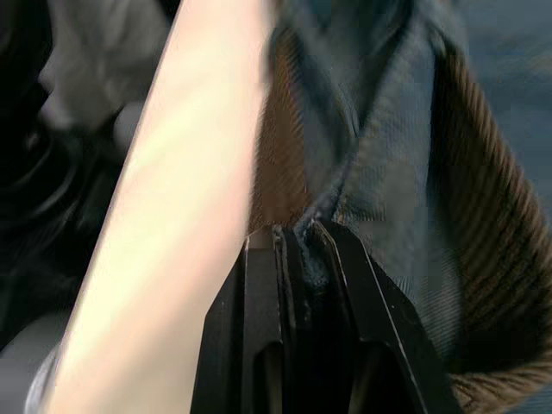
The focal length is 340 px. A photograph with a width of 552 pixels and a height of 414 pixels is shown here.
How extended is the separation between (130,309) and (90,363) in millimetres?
27

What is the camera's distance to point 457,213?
146 millimetres

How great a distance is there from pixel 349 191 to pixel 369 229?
15 mm

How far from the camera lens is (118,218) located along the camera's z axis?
0.181 meters

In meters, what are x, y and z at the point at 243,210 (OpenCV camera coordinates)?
(-0.016, 0.003, 0.173)

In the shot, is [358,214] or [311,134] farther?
[311,134]

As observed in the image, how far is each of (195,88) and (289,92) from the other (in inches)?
3.12

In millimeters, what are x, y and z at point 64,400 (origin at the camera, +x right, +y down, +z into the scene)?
(-85, 79, 133)

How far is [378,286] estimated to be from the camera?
0.216 feet

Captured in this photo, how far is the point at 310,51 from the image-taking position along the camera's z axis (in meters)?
0.201

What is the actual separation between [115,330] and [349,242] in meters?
0.126

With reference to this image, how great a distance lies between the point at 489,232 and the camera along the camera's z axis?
0.444ft

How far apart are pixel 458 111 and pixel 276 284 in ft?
0.467

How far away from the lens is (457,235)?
0.144 meters

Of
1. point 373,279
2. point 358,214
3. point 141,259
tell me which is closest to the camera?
point 373,279

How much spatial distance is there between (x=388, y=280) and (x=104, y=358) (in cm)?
13.5

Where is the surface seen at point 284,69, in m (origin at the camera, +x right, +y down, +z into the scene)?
(0.006, -0.081, 0.203)

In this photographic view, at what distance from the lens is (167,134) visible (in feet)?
0.698

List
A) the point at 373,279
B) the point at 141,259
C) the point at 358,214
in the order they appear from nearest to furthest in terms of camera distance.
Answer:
the point at 373,279
the point at 358,214
the point at 141,259

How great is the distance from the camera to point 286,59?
0.673 ft

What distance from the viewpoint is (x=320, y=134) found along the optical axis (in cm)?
16.9

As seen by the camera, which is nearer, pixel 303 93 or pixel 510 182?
pixel 510 182
